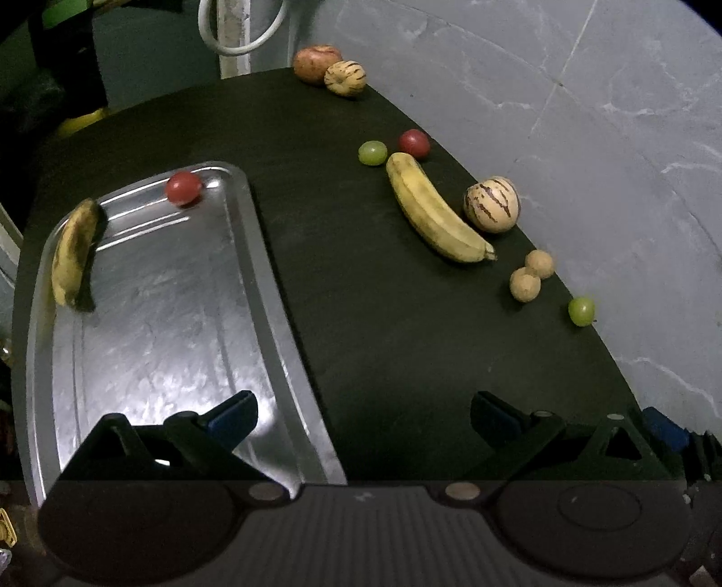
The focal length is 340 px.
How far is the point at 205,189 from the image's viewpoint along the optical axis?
25.9cm

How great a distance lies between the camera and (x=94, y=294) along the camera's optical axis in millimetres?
199

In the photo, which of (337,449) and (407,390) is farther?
(407,390)

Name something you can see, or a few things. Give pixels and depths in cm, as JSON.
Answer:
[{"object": "striped melon", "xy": [491, 204], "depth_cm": 25.0}, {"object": "red cherry tomato", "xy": [182, 188], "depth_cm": 23.2}, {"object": "apple", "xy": [315, 62], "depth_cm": 34.5}, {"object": "yellow banana", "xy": [432, 211], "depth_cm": 24.1}, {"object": "steel tray", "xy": [243, 252], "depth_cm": 22.6}, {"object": "grey marbled wall", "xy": [586, 135], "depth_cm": 19.8}]

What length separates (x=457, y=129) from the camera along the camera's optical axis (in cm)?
32.1

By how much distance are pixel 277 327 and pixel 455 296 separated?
133 mm

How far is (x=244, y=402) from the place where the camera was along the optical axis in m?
0.121

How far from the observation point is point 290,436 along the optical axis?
0.180 metres

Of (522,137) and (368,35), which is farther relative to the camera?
(368,35)

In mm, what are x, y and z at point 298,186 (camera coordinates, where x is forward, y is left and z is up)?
(279, 59, 111)

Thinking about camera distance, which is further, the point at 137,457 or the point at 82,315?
the point at 82,315

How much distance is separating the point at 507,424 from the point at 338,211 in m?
0.219

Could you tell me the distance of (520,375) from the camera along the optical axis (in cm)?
22.3

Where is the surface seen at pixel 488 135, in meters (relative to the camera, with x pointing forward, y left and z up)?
(0.289, -0.125, 0.178)

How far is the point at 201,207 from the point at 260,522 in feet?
0.869

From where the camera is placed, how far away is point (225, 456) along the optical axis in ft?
0.246

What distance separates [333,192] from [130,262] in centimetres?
18.2

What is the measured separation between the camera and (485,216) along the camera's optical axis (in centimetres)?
25.8
